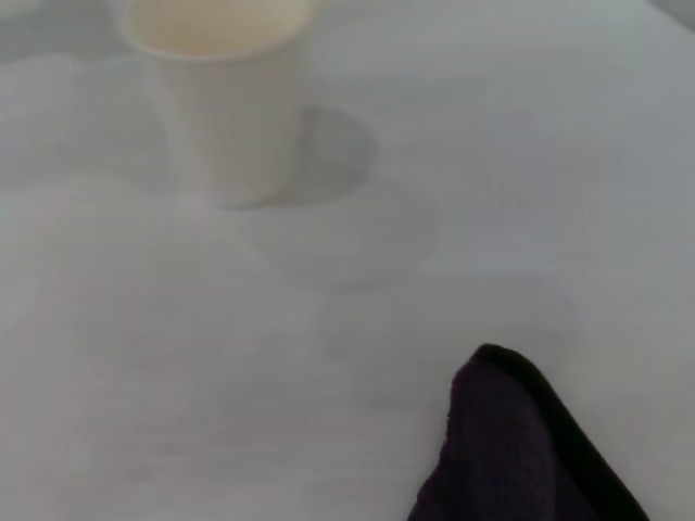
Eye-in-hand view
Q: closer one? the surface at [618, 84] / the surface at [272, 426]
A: The surface at [272, 426]
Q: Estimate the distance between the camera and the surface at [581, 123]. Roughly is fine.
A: 33 cm
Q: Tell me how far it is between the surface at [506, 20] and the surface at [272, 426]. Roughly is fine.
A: 28 cm
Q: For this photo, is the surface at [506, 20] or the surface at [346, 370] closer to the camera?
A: The surface at [346, 370]
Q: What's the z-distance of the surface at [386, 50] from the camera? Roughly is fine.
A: 36 cm
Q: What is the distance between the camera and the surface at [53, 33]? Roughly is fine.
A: 38 cm
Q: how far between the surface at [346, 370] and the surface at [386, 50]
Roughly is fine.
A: 20 cm
